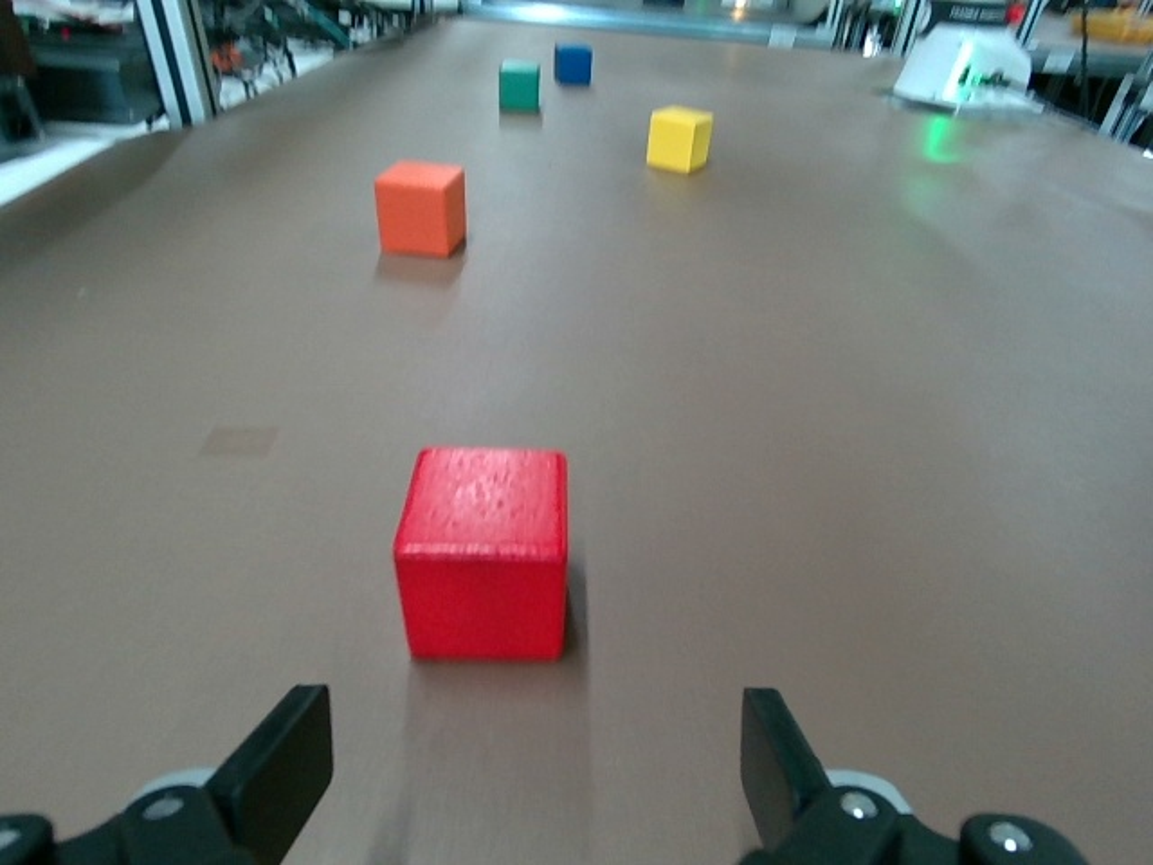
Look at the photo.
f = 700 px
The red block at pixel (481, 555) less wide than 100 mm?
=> yes
